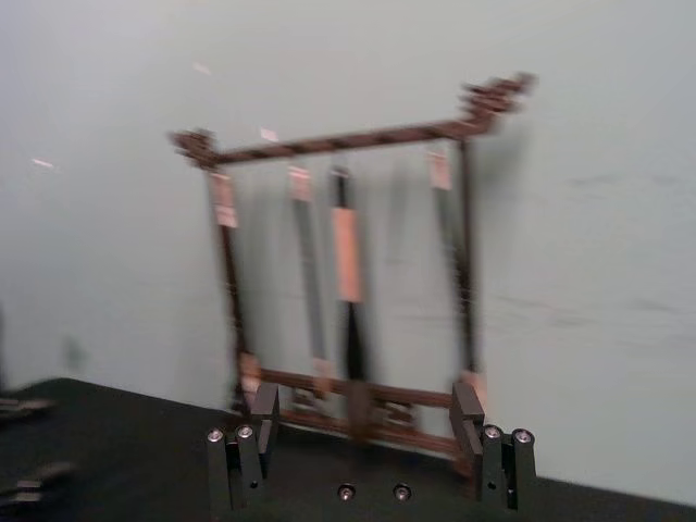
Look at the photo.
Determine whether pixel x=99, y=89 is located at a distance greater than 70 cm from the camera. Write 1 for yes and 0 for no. 0
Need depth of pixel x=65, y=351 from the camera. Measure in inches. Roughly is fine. 30 in
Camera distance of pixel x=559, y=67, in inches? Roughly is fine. 13 in
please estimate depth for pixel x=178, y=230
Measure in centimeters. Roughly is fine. 56 cm
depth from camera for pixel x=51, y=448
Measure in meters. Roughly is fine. 0.55 m
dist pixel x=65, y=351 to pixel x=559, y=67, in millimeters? 844 mm
